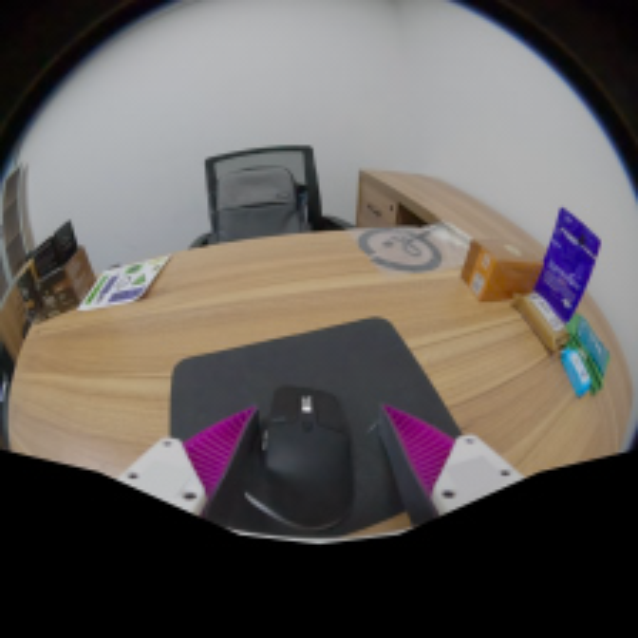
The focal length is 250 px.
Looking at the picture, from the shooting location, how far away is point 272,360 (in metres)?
0.249

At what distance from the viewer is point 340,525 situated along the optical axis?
5.29 inches

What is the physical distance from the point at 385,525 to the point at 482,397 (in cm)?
16.4

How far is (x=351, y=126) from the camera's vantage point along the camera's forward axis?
1165 millimetres

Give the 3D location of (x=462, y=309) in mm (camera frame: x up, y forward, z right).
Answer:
(13, 315, 205)

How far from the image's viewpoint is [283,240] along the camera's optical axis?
0.450 m

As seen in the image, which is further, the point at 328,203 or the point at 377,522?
the point at 328,203

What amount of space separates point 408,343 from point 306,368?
0.120 meters

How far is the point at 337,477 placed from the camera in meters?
0.140

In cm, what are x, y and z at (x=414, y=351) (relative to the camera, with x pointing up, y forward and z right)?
(-3.7, 26.1, 10.5)

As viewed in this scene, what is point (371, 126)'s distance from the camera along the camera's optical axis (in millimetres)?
1172

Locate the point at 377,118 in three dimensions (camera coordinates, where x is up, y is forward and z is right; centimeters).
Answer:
(123.7, 113.2, 35.9)

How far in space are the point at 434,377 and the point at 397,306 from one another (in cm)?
11.3

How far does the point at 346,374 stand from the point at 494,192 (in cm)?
111.2

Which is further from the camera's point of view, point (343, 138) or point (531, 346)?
point (343, 138)

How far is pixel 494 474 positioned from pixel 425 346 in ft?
0.704

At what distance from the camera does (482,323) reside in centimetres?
29.5

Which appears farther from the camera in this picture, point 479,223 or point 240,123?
point 240,123

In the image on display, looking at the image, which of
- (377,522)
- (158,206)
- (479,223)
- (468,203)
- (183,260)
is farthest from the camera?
(158,206)

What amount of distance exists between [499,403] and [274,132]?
1.552m

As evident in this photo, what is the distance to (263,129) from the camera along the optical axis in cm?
109.9

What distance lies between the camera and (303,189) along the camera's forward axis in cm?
80.2

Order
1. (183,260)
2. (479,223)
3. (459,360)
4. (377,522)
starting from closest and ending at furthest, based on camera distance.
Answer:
(377,522) → (459,360) → (183,260) → (479,223)
